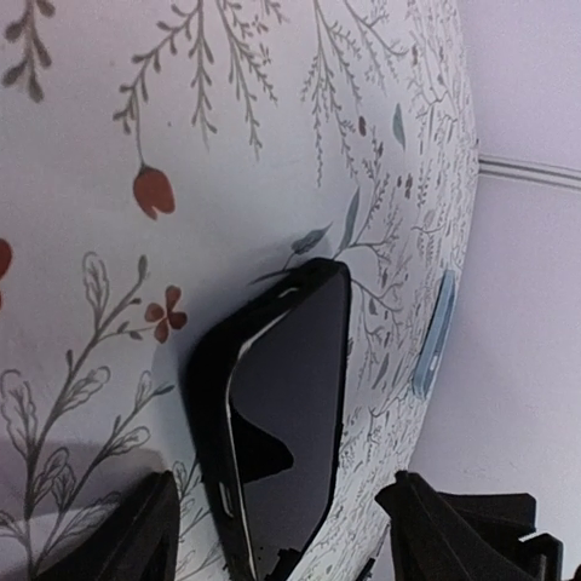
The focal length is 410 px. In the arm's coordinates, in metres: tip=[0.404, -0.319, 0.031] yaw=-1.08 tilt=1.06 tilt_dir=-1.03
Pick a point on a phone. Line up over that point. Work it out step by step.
Phone: pixel (266, 372)
Going straight down, the gripper lands at: (227, 467)
Error right in the picture ≈ 0.020 m
Error up in the picture ≈ 0.020 m
Picture right, in the arm's axes = (cos(yaw), sin(yaw)) = (cos(-1.08), sin(-1.08)) = (0.471, -0.882)
Picture up, in the arm's axes = (-sin(yaw), cos(yaw)) = (0.882, 0.471)
Move = error right × picture right + error up × picture up = 0.020 × (0.471, -0.882) + 0.020 × (0.882, 0.471) = (0.027, -0.008) m
Goal = tip + move = (0.404, -0.319) + (0.027, -0.008) = (0.431, -0.327) m
Length of the move = √(0.027² + (-0.008)²) = 0.028 m
Lined up to begin with (within 0.02 m)? 0.028 ≥ 0.02, so no
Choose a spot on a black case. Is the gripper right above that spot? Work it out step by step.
Black case: pixel (216, 356)
Going straight down, the gripper lands at: (227, 467)
Error right in the picture ≈ 0.005 m (measured parallel to the ground, though from here the point appears left of the landing spot)
Error up in the picture ≈ 0.033 m
Picture right, in the arm's axes = (cos(yaw), sin(yaw)) = (cos(-1.08), sin(-1.08)) = (0.471, -0.882)
Picture up, in the arm's axes = (-sin(yaw), cos(yaw)) = (0.882, 0.471)
Move = error right × picture right + error up × picture up = 0.005 × (0.471, -0.882) + 0.033 × (0.882, 0.471) = (0.031, 0.011) m
Goal = tip + move = (0.404, -0.319) + (0.031, 0.011) = (0.435, -0.308) m
Length of the move = √(0.031² + 0.011²) = 0.033 m
Lined up (within 0.02 m)? 0.033 ≥ 0.02, so no
